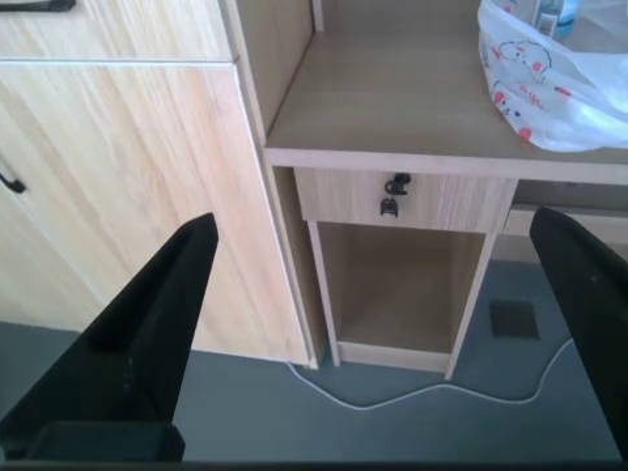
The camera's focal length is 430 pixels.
Taking the point at x=215, y=132 as the reference, how far behind it is the point at x=522, y=389 in depth?
a: 18.4 centimetres
b: 39.4 centimetres
=> b
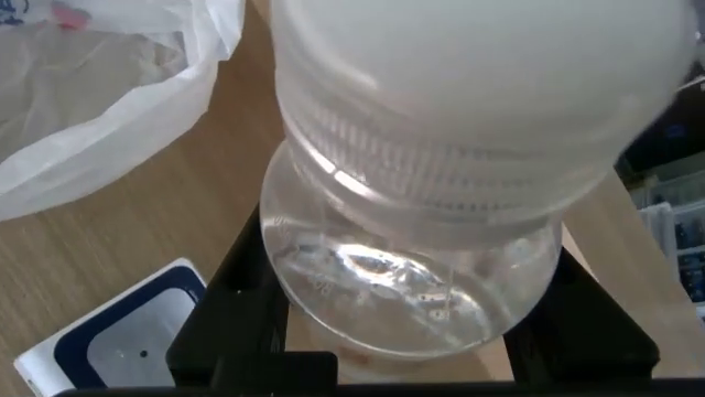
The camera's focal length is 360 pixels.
Taking the point at x=107, y=268 as the reference, how far behind it is the point at x=176, y=188 in depth?
a: 21.7 centimetres
b: 2.6 centimetres
c: 10.7 centimetres
d: 5.3 centimetres
=> d
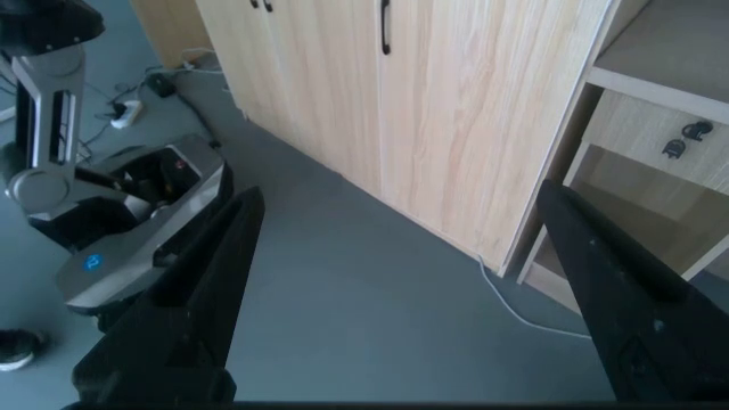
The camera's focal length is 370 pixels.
Taking the point at x=611, y=89 as the reference, how far behind it is the point at x=153, y=253 in depth?
a: 36.5 centimetres
b: 21.7 centimetres
c: 12.9 centimetres
d: 61.5 centimetres
=> a
